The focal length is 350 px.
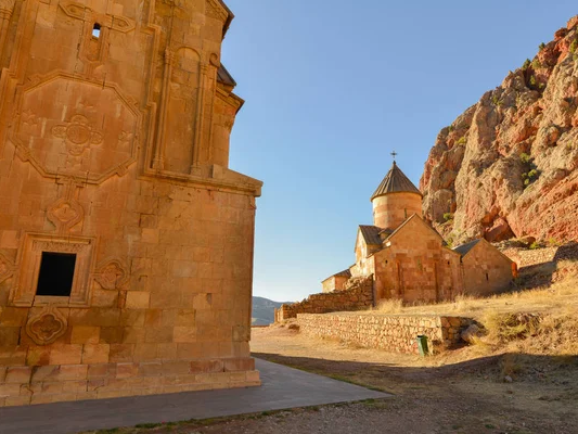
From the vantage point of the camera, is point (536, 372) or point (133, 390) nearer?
point (133, 390)

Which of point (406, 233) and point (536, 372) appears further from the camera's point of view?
point (406, 233)

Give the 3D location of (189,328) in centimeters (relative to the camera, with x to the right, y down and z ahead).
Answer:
(-189, 211, 671)

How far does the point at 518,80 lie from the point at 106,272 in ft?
208

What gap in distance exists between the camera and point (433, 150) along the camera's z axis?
207 ft

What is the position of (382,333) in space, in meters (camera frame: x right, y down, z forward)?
(3.57, 4.45, 13.36)

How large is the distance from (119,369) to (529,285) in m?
23.1

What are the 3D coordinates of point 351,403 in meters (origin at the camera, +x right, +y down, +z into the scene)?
(0.99, 2.92, 5.51)

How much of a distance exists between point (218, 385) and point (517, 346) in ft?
23.4

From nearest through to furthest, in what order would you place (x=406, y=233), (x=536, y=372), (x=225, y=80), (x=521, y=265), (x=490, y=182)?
1. (x=536, y=372)
2. (x=225, y=80)
3. (x=406, y=233)
4. (x=521, y=265)
5. (x=490, y=182)

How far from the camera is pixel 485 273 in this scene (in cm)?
2257

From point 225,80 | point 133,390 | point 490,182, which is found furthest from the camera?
point 490,182

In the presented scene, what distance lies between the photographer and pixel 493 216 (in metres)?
42.6

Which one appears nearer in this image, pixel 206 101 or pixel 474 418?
pixel 474 418

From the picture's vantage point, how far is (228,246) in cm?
733

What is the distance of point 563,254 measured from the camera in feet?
78.3

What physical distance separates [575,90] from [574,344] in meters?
44.9

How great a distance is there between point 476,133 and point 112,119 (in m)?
57.1

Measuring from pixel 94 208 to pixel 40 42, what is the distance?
3506mm

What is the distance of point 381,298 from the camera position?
21139mm

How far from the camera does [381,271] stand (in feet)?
70.1

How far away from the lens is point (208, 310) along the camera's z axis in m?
6.90

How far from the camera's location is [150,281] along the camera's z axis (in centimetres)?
666
